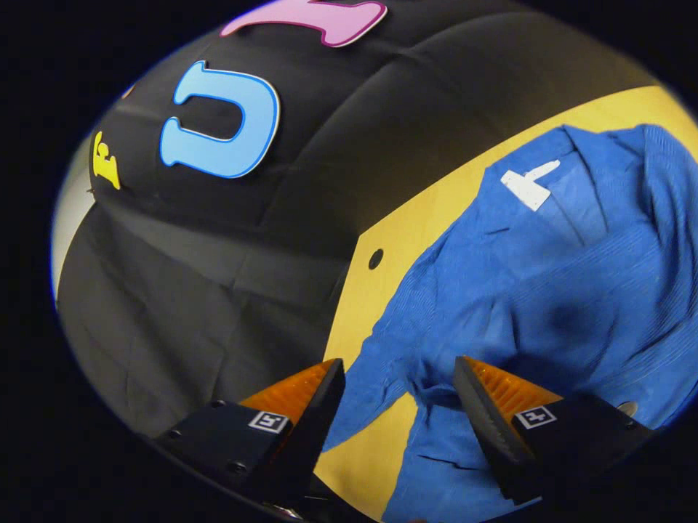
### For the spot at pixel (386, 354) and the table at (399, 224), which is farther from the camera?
The table at (399, 224)

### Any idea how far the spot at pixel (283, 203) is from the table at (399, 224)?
28.3 centimeters

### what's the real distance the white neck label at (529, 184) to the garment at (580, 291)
18.3 centimeters

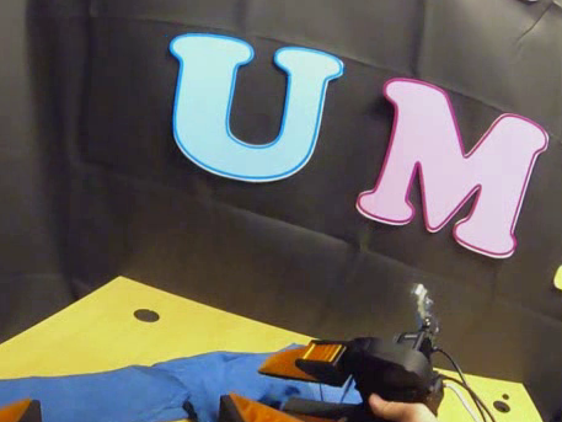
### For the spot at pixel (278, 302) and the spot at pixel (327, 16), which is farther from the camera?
The spot at pixel (278, 302)

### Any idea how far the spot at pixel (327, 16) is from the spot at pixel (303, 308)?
63.8 centimeters

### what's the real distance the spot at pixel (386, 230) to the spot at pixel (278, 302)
27.3 centimeters

